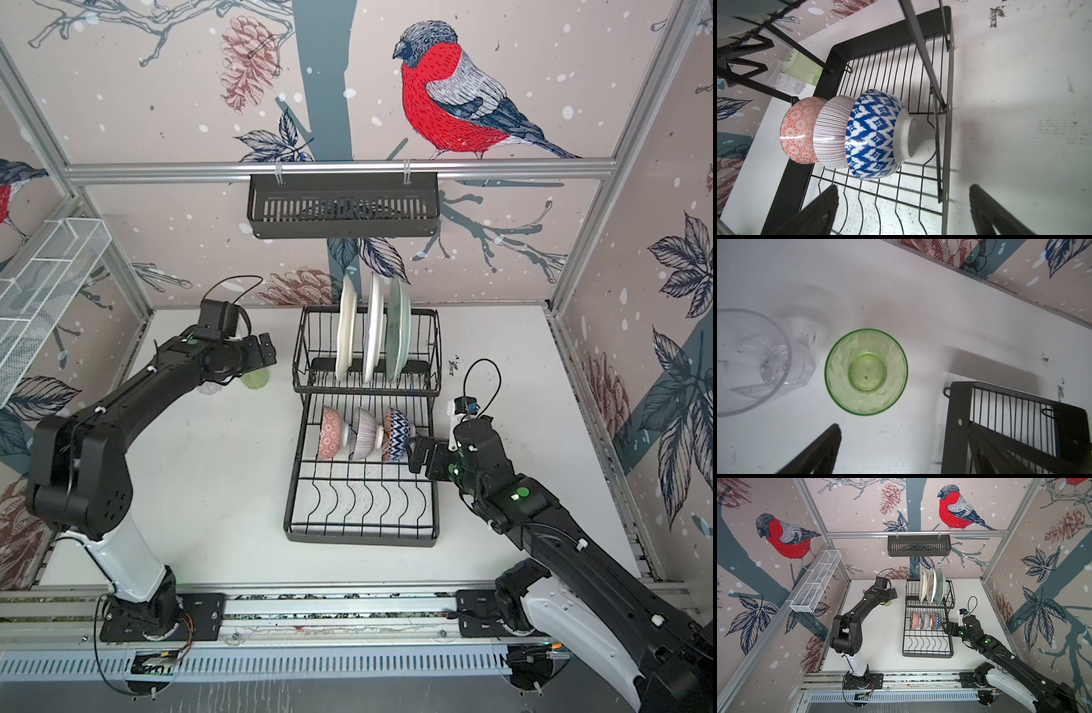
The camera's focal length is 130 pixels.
With respect to the fingers, the green tumbler @ column 865, row 372 is located on the left.
Projected onto the approach axis, the distance from the fingertips to the green tumbler @ column 865, row 372 comes to 12 centimetres.
